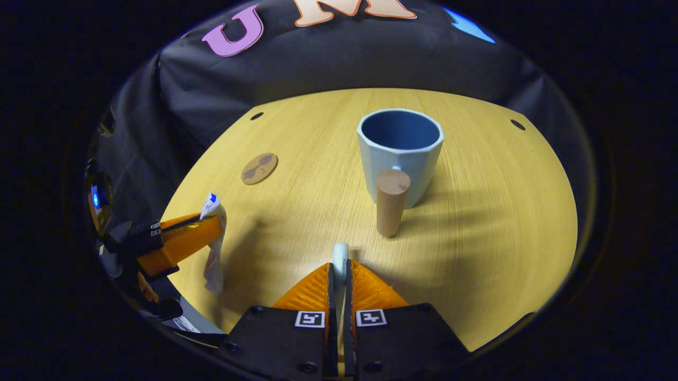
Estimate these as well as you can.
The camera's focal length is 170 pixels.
Q1. Distance of the spot at 307,110 from the lens? I need it in inches. No need to be exact. Tell me briefly.
A1. Looks like 16in.

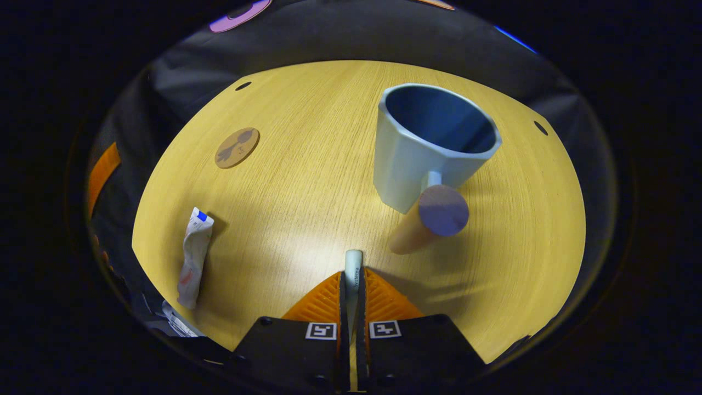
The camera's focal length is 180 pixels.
Q2. Distance of the spot at 291,255 from the lens? I need it in inches. No need to be exact. Tell me briefly.
A2. Looks like 6in.

